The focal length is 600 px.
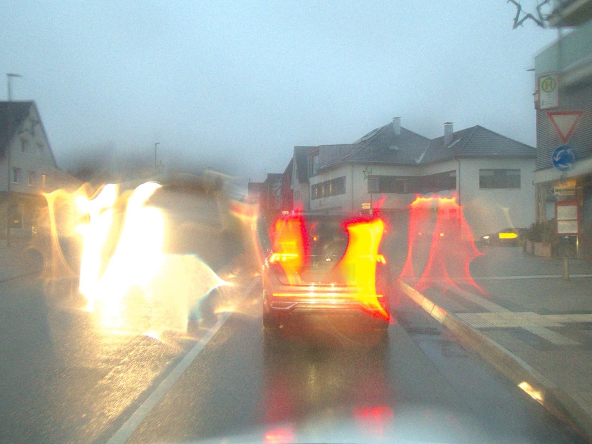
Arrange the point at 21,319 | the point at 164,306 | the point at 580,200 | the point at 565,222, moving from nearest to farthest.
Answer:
the point at 21,319
the point at 164,306
the point at 580,200
the point at 565,222

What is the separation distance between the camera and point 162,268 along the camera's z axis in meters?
17.8

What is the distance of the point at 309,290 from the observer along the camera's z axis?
7.69m

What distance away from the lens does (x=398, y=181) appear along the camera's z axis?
65912mm

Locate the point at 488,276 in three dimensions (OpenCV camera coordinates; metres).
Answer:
(4.65, 1.25, 14.32)

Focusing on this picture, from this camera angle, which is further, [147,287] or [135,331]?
[147,287]

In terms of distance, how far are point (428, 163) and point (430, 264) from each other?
138ft

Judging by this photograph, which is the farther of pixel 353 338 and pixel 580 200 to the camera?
pixel 580 200

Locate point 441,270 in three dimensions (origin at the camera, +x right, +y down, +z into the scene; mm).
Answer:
(4025, 1280, 16359)

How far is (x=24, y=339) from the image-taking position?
767 centimetres

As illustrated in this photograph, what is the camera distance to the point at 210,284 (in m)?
13.8

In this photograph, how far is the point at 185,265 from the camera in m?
19.3

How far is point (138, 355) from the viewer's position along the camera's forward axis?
6829 mm

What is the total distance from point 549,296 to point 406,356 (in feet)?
15.5

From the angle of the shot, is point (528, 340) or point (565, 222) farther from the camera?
point (565, 222)

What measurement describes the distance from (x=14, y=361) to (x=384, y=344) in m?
4.22

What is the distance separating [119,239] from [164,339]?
21.0 meters

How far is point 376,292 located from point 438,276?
7.15 meters

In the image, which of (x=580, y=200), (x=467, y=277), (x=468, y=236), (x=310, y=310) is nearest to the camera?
(x=310, y=310)

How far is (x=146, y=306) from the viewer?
1025 centimetres

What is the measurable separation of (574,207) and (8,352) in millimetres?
21241

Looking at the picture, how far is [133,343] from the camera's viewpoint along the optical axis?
292 inches

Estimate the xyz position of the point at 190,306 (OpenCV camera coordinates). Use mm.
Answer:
(-1849, 1407, 10551)
